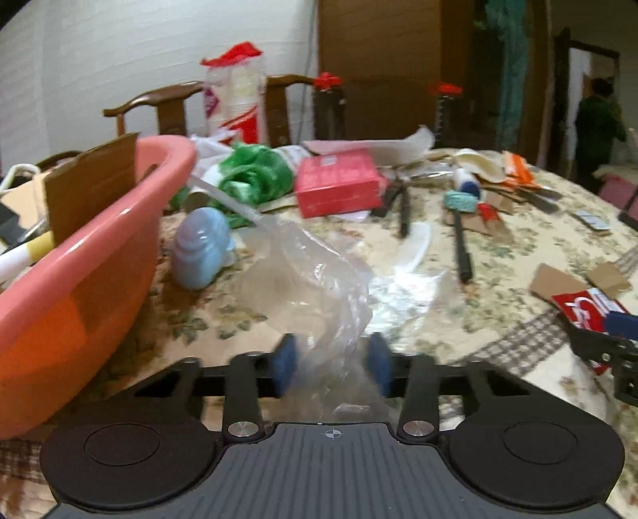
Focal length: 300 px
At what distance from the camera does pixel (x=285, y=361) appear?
10.2 centimeters.
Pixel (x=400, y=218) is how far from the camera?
31.4 centimeters.
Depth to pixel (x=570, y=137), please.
208.7 centimeters.
